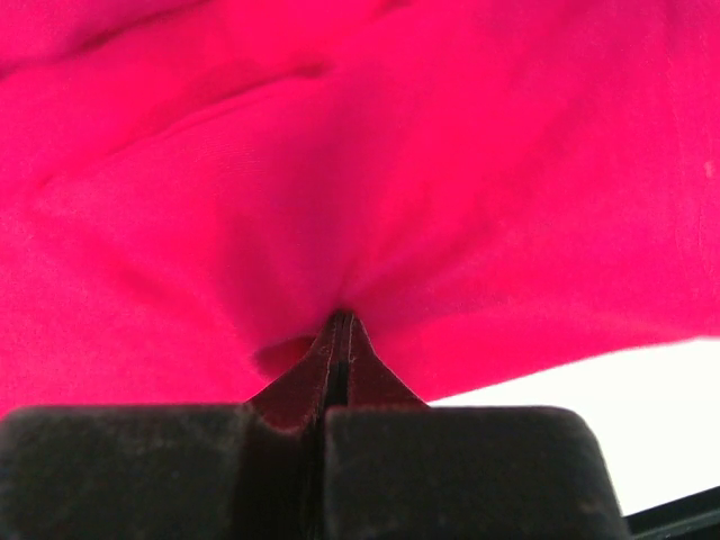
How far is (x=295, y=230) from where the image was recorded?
0.440ft

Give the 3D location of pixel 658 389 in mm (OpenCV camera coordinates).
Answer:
(117, 47, 173)

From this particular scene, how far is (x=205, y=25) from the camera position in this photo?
109 mm

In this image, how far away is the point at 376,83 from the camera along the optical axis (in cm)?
11.7

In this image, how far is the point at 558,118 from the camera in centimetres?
12.5

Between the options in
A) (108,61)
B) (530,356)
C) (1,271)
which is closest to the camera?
(108,61)

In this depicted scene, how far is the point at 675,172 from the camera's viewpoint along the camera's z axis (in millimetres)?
133

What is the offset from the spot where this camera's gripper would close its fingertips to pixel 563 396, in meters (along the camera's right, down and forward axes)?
(0.085, 0.029, 0.023)

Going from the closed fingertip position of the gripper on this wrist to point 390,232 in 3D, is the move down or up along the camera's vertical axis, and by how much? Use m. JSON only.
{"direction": "up", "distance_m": 0.032}

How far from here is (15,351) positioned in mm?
148

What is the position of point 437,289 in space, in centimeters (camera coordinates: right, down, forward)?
(2.4, 0.6, 14.3)

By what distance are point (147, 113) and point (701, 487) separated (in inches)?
11.02

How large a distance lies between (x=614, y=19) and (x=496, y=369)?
0.377 ft

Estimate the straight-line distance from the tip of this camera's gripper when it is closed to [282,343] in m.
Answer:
0.022

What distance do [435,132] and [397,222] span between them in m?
0.028

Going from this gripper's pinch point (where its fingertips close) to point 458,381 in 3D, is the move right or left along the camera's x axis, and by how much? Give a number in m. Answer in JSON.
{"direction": "right", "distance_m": 0.042}

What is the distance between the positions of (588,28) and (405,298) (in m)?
0.091

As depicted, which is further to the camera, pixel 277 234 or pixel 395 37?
pixel 277 234

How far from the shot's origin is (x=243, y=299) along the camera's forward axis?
5.59 inches

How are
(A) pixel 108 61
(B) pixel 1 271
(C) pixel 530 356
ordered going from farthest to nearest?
(C) pixel 530 356
(B) pixel 1 271
(A) pixel 108 61

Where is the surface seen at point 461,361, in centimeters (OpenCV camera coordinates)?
(3.6, 3.2, 16.0)

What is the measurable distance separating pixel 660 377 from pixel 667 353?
0.039 feet

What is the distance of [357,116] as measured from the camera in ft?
0.394

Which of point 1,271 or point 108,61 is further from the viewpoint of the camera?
point 1,271

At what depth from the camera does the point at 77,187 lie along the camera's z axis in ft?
0.402

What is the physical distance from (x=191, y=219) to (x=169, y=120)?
0.028 metres

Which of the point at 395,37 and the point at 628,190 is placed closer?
the point at 395,37
